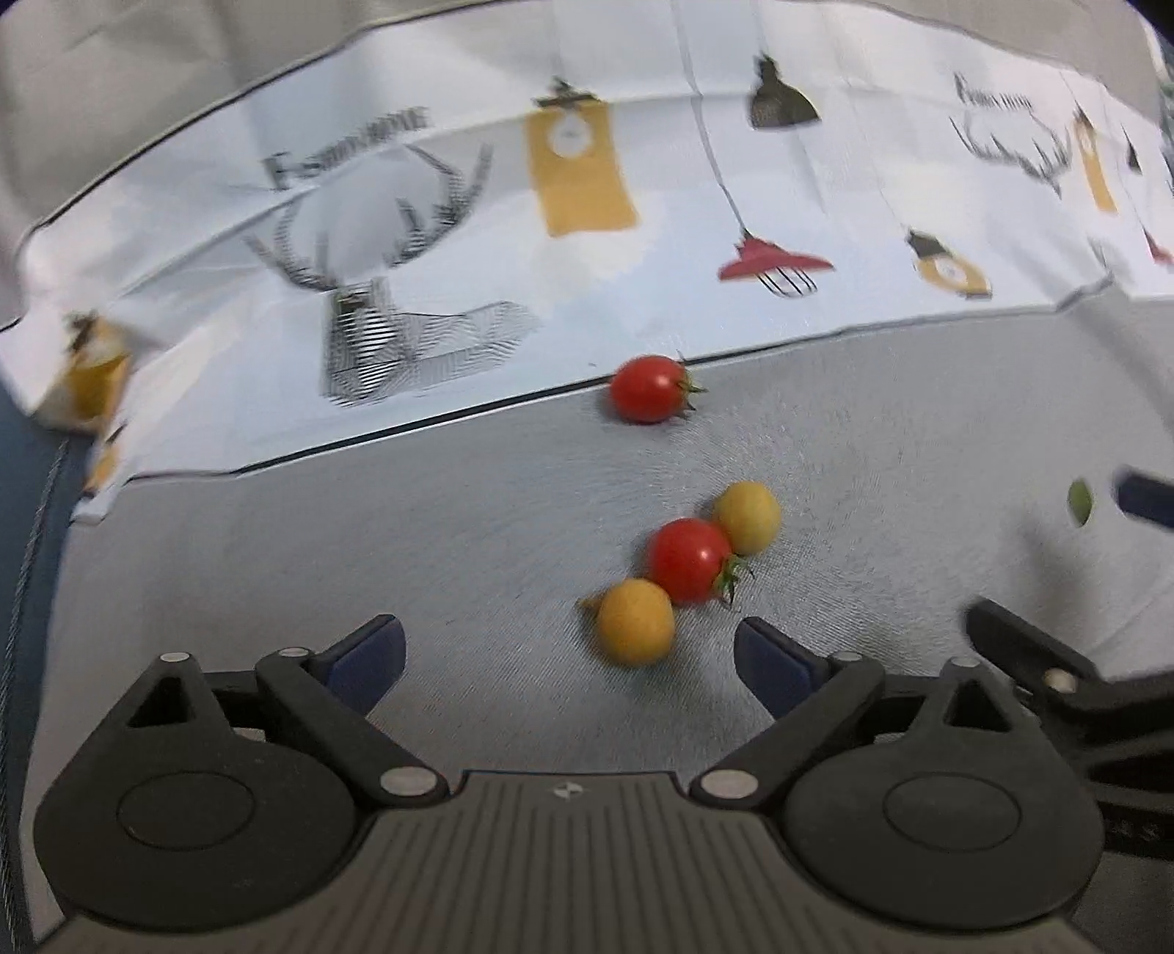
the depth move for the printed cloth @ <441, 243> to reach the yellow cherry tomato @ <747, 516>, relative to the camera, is closer
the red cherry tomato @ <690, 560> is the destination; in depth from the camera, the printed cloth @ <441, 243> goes closer
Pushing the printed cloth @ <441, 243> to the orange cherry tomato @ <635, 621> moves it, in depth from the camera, closer
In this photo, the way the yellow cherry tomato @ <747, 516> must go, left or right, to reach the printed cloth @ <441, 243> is left.
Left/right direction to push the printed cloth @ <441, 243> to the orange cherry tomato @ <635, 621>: right.
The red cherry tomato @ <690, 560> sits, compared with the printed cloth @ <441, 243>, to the right in the photo.
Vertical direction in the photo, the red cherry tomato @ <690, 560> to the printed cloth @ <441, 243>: up.
